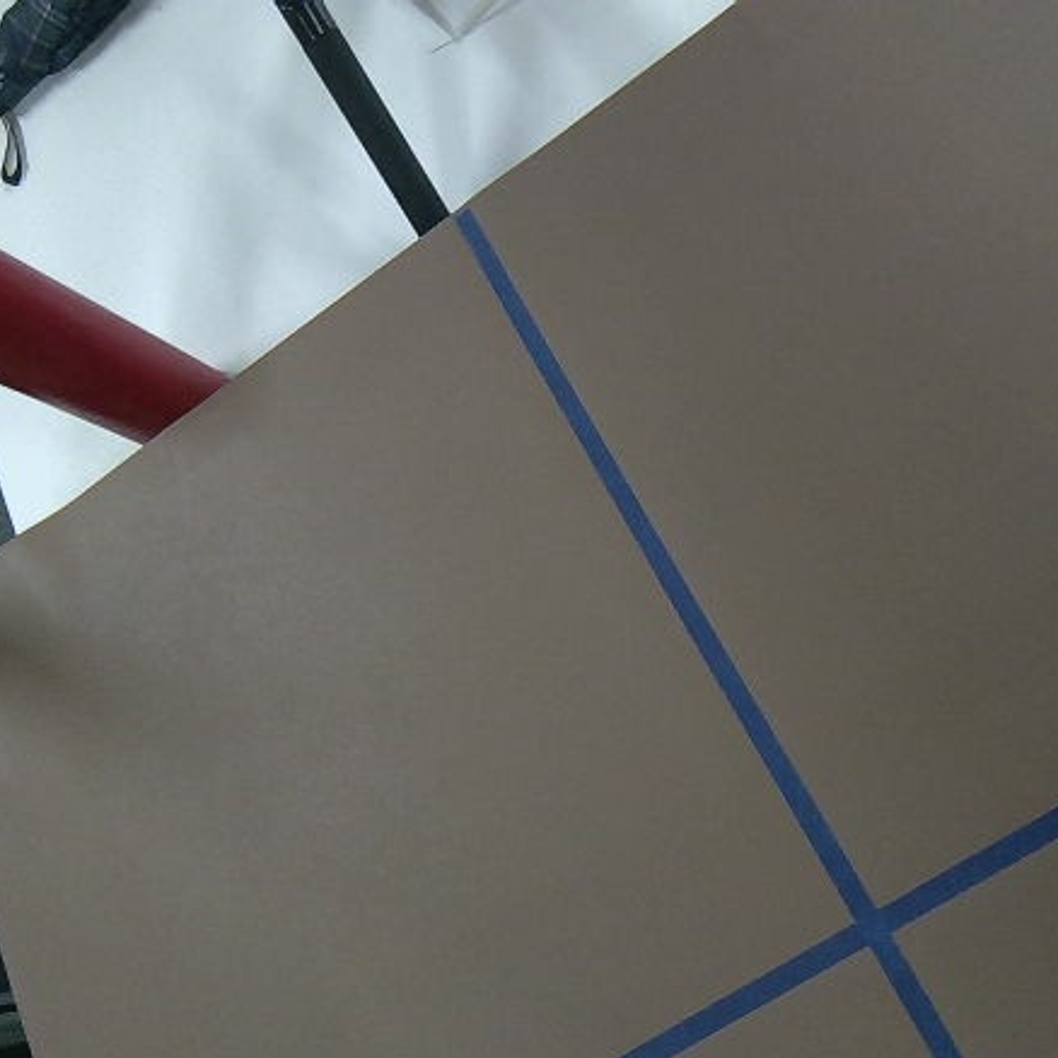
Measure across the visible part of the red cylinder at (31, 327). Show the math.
Actual size ≈ 5.9 cm
Endpoints: (1, 382), (56, 282)
Size in pixels = √((56 − 1)² + (382 − 282)²) = 114 px
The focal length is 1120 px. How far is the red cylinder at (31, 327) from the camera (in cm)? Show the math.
Distance = focal length × actual size ÷ size in pixels = 1120 × 5.9 ÷ 114 = 58.0 cm
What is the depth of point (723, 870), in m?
0.47
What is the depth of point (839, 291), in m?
0.50
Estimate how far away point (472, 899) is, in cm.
50.2
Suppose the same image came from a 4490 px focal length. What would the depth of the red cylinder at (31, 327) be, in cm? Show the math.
Distance = focal length × actual size ÷ size in pixels = 4490 × 5.9 ÷ 114 = 232.4 cm
